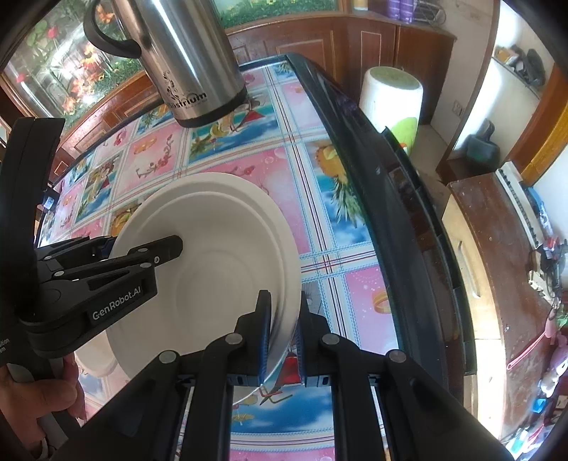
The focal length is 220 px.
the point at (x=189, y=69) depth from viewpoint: 7.5 inches
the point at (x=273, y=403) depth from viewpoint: 5.4 inches
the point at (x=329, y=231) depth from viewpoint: 7.1 inches
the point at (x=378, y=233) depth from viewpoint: 6.8 inches
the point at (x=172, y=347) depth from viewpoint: 5.7 inches
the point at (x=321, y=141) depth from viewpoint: 8.6 inches
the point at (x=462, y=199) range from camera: 21.8 inches
